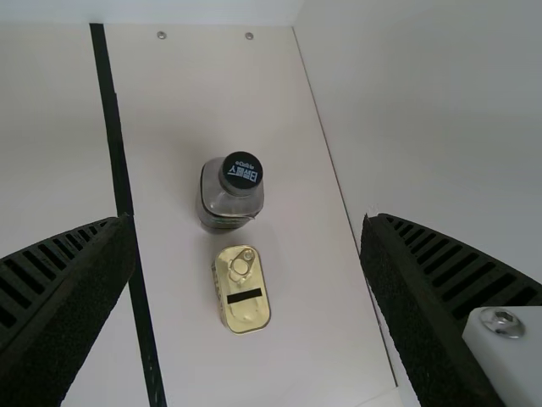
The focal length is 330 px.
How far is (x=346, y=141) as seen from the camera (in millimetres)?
497

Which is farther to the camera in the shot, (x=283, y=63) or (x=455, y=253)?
(x=283, y=63)

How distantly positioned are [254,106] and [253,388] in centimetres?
39.7

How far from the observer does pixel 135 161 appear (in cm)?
44.4

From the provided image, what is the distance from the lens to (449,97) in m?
0.330

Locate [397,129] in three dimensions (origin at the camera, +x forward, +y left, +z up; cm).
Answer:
(40.2, -15.3, 8.9)

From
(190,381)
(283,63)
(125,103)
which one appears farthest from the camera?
(283,63)

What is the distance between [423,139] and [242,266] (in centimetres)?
25.4

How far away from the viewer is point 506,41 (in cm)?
27.3

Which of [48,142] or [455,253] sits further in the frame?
[48,142]

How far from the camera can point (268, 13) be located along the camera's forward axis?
0.546 m

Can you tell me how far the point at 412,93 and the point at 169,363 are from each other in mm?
420

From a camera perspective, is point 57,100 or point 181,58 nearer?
point 57,100

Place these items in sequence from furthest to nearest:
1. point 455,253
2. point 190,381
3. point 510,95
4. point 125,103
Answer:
1. point 125,103
2. point 190,381
3. point 510,95
4. point 455,253

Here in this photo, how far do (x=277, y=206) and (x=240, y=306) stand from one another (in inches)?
6.21

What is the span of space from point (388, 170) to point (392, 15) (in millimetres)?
180

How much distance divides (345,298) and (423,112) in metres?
0.270

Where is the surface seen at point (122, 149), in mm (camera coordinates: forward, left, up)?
(443, 200, 71)

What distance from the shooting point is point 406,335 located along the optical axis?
80 millimetres

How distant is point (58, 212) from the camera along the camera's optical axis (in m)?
0.401

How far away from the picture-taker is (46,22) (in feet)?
1.510

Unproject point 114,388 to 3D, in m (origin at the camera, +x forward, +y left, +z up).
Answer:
(0.370, 0.177, -0.209)

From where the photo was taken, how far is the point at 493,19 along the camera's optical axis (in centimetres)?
27.9
